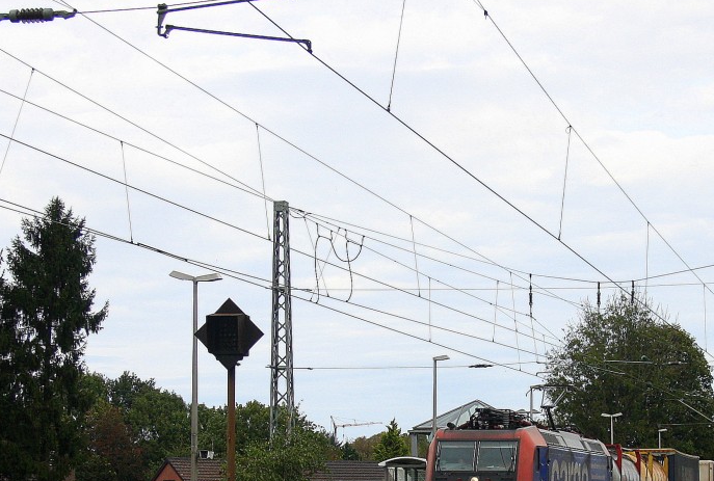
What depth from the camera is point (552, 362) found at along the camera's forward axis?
78993mm

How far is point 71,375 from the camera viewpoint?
5532cm

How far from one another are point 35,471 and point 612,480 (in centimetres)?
2595

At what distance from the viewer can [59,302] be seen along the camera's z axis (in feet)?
182

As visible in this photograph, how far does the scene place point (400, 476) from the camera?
136 feet

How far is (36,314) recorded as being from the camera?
5536 centimetres

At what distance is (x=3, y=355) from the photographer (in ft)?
178

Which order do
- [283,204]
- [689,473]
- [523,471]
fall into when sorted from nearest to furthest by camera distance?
1. [523,471]
2. [283,204]
3. [689,473]

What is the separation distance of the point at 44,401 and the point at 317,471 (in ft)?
81.5

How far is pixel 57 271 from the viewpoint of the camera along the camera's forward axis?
184 ft

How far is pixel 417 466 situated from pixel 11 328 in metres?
23.7

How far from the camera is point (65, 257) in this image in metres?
56.3

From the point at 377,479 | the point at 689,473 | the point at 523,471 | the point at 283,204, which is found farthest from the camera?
the point at 377,479

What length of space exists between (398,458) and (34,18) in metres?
24.9

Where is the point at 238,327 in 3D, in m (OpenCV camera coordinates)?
(-1.25, 0.92, 13.21)

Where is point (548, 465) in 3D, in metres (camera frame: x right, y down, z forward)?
(4.42, 5.22, 28.71)

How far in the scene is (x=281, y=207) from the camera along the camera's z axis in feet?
106

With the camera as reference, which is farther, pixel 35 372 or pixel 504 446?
pixel 35 372

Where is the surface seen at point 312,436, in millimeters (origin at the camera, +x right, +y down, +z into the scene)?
(-1150, 5050, 32091)

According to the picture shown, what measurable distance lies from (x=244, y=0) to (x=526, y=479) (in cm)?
1547

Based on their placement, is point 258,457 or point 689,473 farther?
point 689,473

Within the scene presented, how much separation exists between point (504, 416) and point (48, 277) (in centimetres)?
3210
